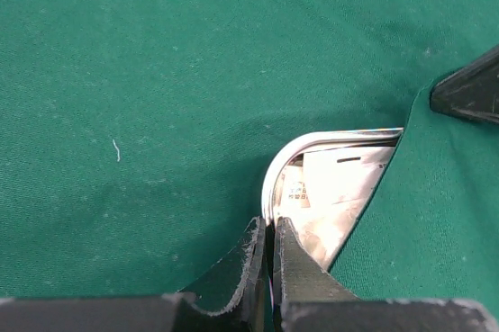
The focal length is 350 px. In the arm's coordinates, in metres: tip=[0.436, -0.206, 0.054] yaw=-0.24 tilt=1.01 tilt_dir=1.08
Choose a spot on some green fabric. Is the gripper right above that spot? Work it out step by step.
Green fabric: at (204, 55)
Going straight down, the gripper lands at: (250, 218)
Offset right in the picture: about -0.027 m
Offset up in the picture: about 0.084 m
Picture right, in the arm's axes = (cos(yaw), sin(yaw)) = (cos(-0.24), sin(-0.24)) = (0.971, -0.238)
Picture up, in the arm's axes = (-sin(yaw), cos(yaw)) = (0.238, 0.971)
Move = offset right * picture right + offset up * picture up = -0.027 * (0.971, -0.238) + 0.084 * (0.238, 0.971) = (-0.006, 0.088) m
Goal = tip + move = (0.436, -0.206) + (-0.006, 0.088) = (0.430, -0.118) m
Distance to move = sqrt((-0.006)^2 + 0.088^2) = 0.088 m
Lined up (within 0.02 m)? 0.088 >= 0.02, so no
